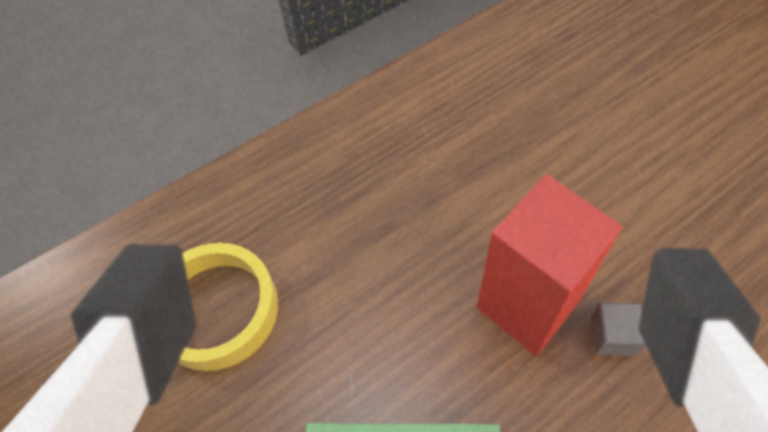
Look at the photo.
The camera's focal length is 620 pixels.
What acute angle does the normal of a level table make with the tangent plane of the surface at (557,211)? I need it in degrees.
90
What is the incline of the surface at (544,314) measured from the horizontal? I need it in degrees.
90
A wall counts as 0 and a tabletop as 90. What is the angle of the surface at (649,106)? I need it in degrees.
90
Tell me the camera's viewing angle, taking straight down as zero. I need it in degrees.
29
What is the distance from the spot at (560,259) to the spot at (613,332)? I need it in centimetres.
11
